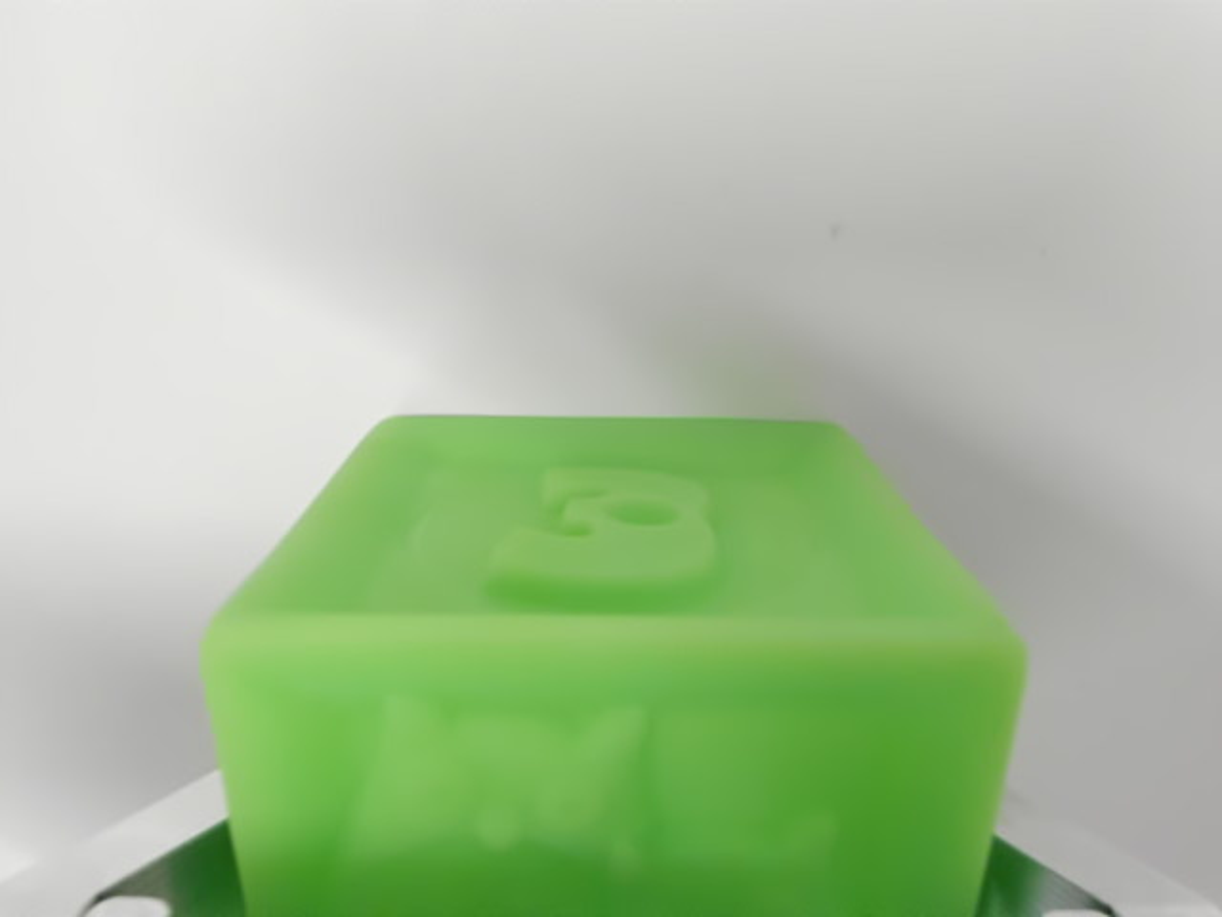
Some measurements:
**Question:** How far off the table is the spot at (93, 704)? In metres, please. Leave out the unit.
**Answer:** 0.000

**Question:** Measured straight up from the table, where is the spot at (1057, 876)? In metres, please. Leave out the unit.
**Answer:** 0.037

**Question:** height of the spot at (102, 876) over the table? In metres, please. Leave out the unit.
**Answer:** 0.041

